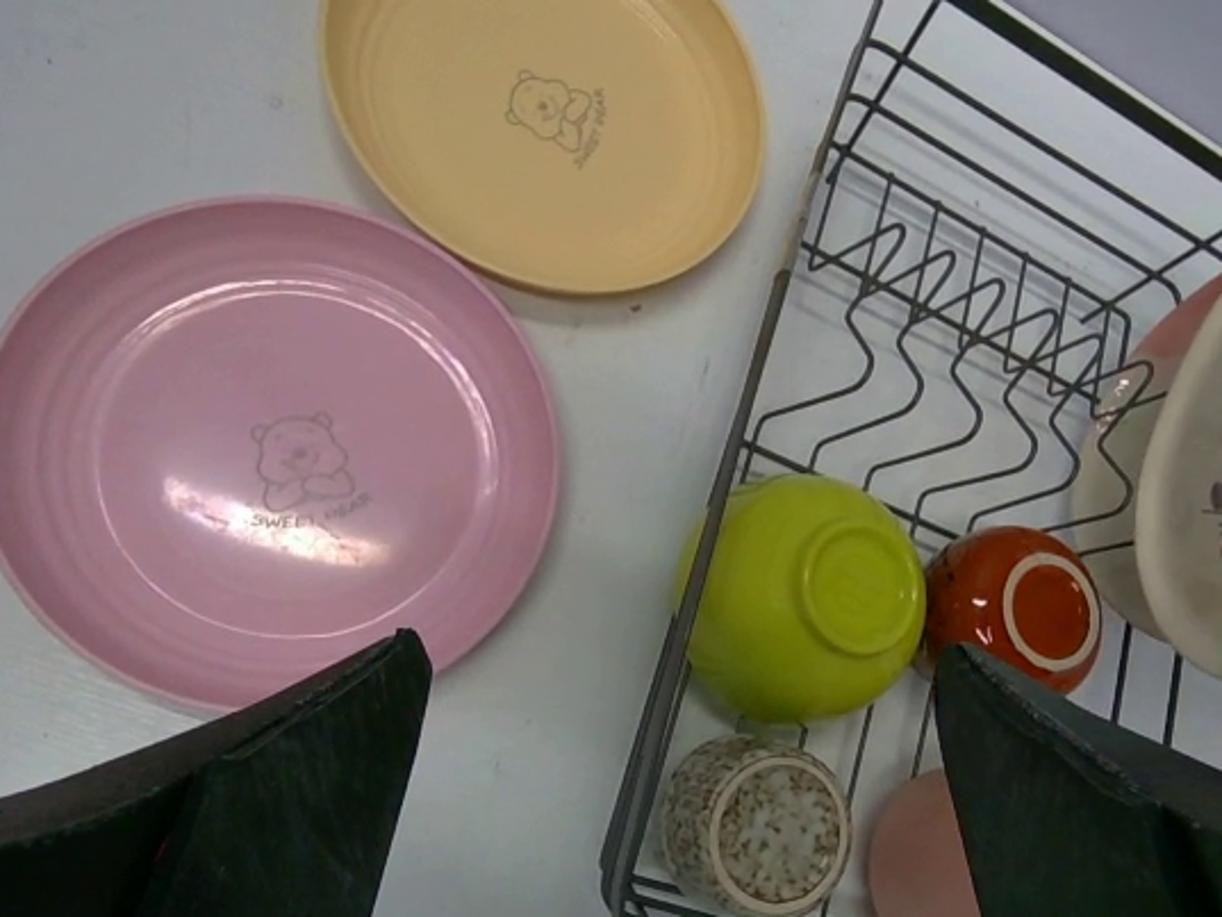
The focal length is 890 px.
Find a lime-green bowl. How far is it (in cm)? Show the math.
Location: (811, 615)
Edge pixels: (783, 723), (845, 485)
Size in the image = sqrt((845 - 783)^2 + (723 - 485)^2) = 246 px
True size: about 9.8 cm
Depth = focal length * true size / size in the image = 890 * 9.8 / 246 = 35.5 cm
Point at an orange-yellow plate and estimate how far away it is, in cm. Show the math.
Location: (572, 142)
Edge pixels: (351, 146), (763, 146)
Size in the image = 763 - 351 = 412 px
True size: about 18.9 cm
Depth = focal length * true size / size in the image = 890 * 18.9 / 412 = 40.8 cm
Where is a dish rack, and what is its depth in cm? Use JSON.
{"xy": [1006, 215], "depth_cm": 51.3}
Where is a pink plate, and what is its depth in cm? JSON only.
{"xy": [274, 444], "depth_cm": 35.0}
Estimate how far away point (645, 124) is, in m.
0.436
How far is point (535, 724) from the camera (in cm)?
37.1
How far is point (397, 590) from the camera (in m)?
0.357
